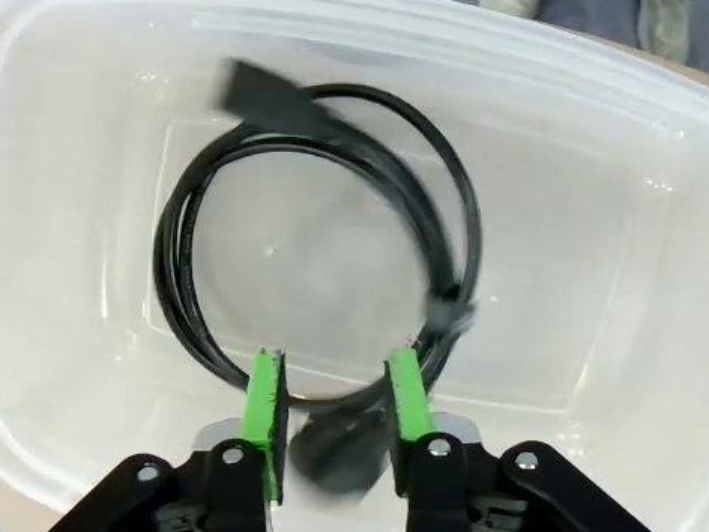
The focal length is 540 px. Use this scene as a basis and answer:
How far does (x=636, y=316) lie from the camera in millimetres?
263

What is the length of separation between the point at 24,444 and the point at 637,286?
0.307m

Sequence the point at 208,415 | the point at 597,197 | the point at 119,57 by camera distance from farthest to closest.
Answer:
the point at 208,415, the point at 597,197, the point at 119,57

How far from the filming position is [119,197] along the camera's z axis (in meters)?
0.261

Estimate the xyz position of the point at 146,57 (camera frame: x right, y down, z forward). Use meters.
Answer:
(-0.096, -0.096, 0.228)

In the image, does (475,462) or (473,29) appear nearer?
(475,462)

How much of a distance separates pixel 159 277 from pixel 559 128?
19.8 centimetres

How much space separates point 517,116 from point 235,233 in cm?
14.8

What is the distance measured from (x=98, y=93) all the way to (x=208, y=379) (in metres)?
0.163

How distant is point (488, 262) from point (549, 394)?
3.31 inches

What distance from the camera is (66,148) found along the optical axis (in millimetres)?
218

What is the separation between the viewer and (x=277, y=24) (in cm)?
16.0

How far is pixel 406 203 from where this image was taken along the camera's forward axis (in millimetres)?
228

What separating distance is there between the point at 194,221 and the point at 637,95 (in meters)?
0.208

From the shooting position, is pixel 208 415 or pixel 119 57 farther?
pixel 208 415

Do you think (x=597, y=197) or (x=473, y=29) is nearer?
(x=473, y=29)

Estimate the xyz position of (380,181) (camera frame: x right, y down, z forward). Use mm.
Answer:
(11, -35, 226)

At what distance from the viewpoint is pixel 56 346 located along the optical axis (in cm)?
24.3

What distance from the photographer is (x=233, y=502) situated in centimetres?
9.1

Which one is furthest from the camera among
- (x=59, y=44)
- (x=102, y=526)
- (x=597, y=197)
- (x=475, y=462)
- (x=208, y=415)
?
(x=208, y=415)

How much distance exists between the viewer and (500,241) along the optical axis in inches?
10.27

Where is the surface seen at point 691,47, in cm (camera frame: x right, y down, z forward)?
(77.8, -49.0, 101.0)

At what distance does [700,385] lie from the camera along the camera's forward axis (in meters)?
0.209
